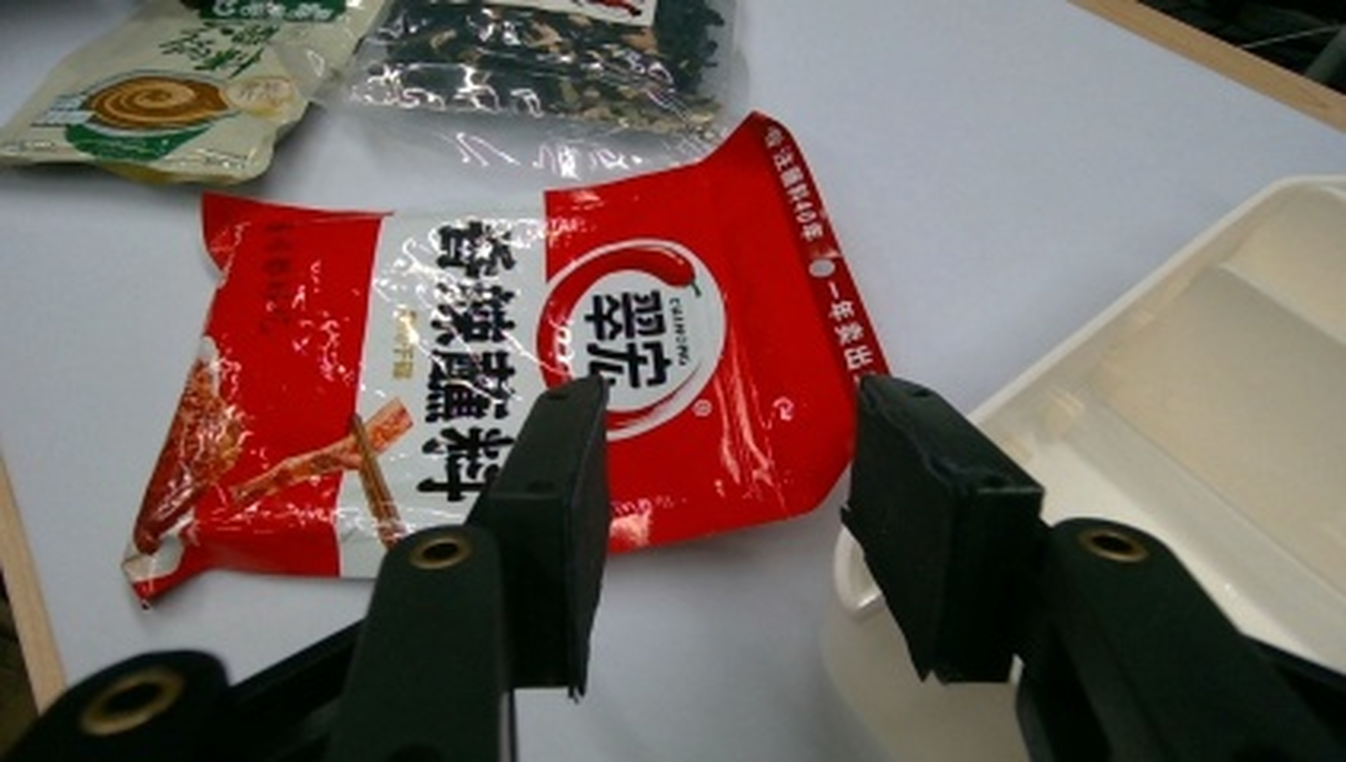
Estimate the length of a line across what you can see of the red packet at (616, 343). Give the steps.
Physical size ≈ 20.2 cm
Endpoints: (178, 409), (863, 306)
Size in the image = sqrt((863 - 178)^2 + (409 - 306)^2) = 693 px
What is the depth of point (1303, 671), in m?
0.060
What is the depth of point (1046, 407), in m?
0.199
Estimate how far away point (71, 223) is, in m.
0.267
